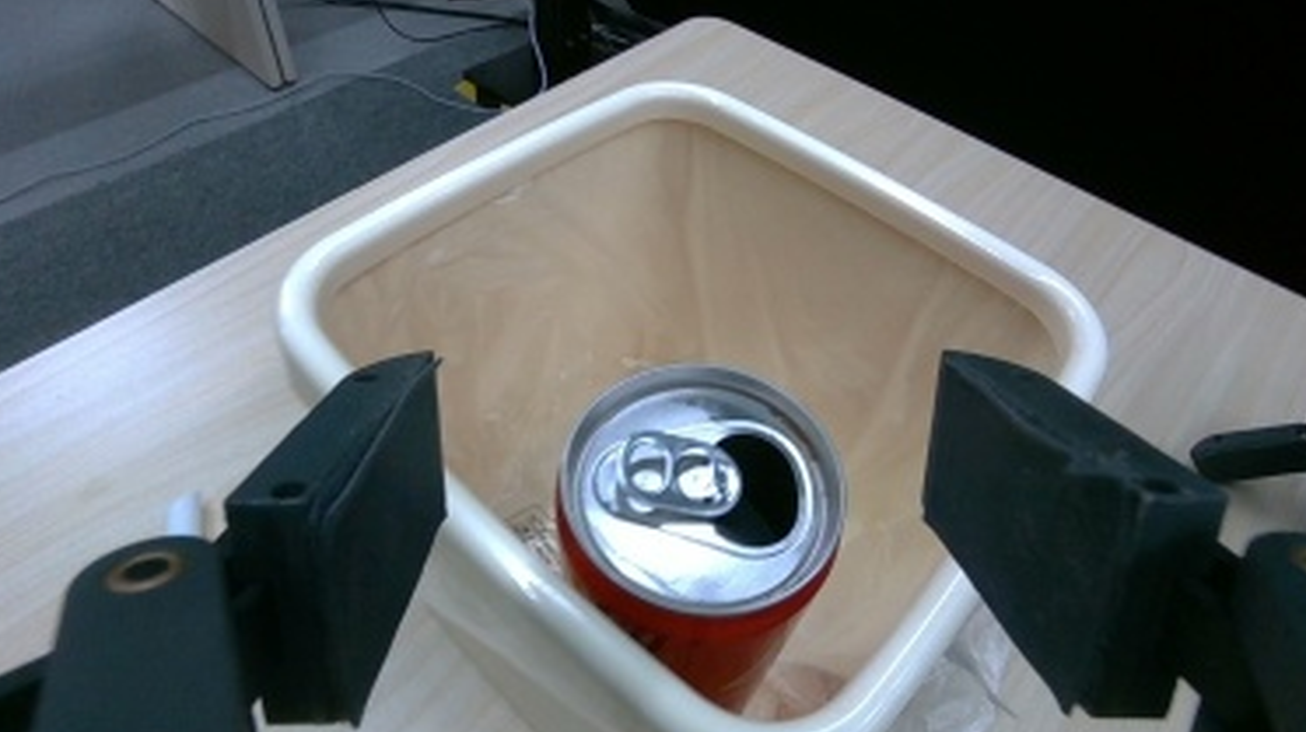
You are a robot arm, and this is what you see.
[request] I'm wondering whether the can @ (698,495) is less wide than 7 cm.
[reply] Yes.
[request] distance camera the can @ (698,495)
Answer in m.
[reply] Roughly 0.144 m.
